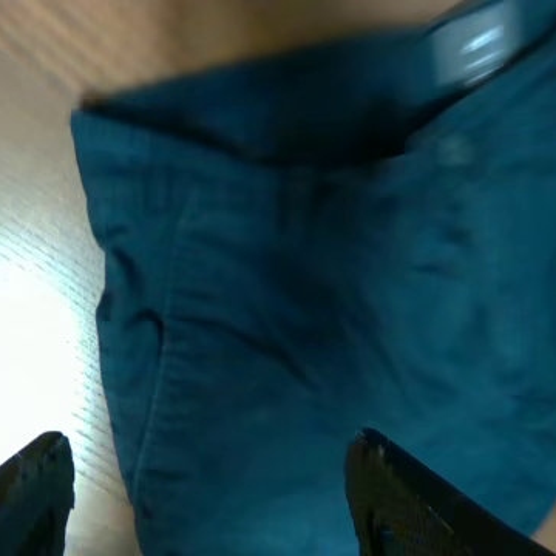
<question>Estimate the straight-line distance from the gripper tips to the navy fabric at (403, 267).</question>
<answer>23.7 centimeters</answer>
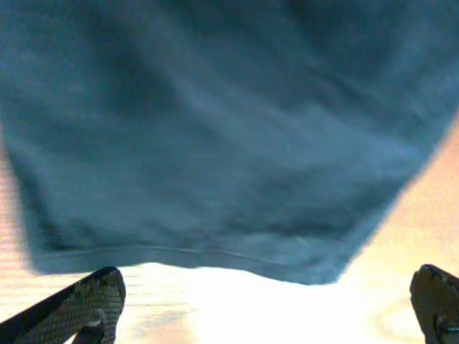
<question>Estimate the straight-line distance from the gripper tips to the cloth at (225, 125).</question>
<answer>10.6 centimeters</answer>
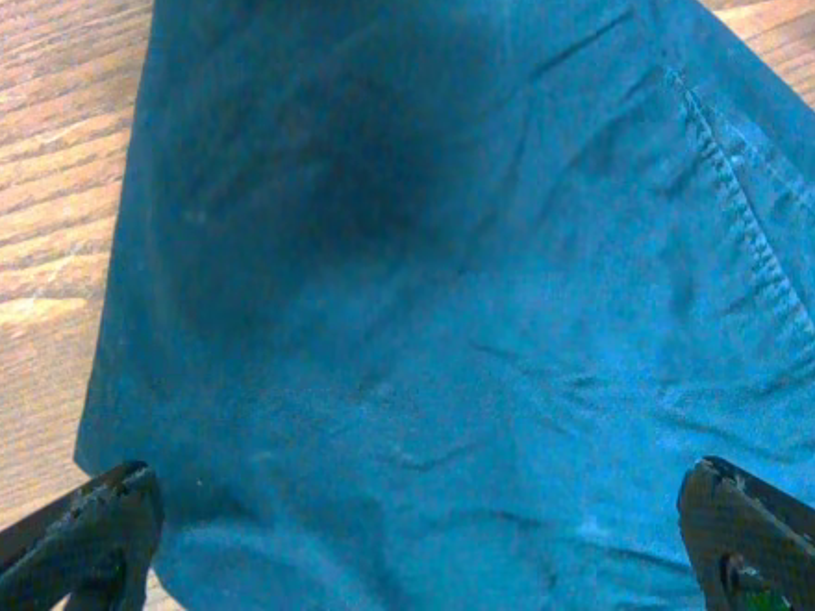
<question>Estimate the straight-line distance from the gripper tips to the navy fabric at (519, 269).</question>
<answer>16.1 centimeters</answer>
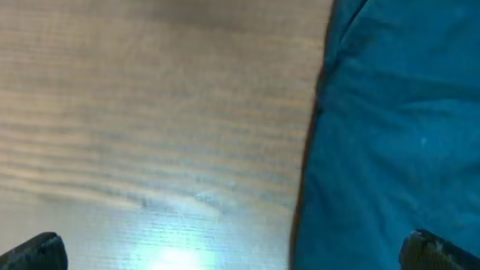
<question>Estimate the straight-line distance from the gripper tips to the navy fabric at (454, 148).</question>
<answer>26.9 centimeters</answer>
